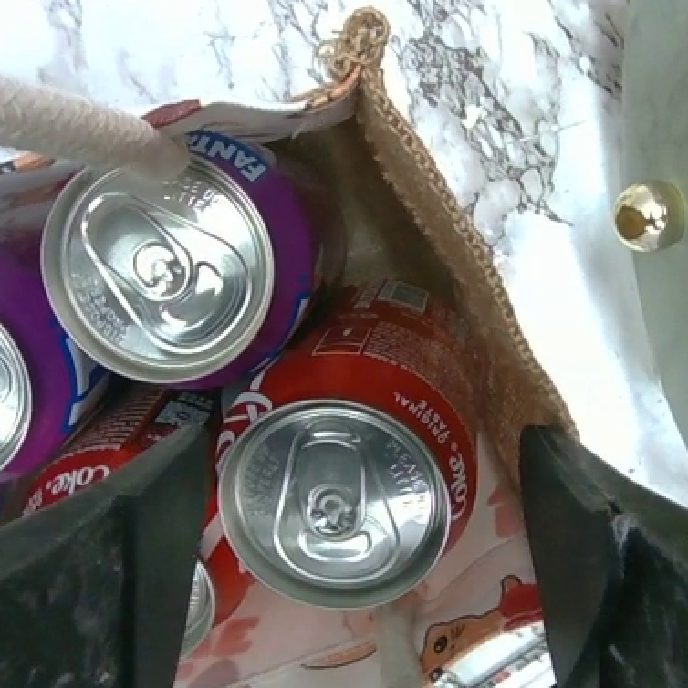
How wide must the gripper open to fit around the purple can @ (183, 280), in centimetres? -> Maybe 5.7 cm.
How far is it from the red cola beverage can @ (345, 458) over to the purple can @ (183, 280), in centimetres? -> Estimated: 5.5 cm.
What's the camera depth reading for the red cola beverage can @ (345, 458), in centimetres? -> It's roughly 14.8 cm from the lens.
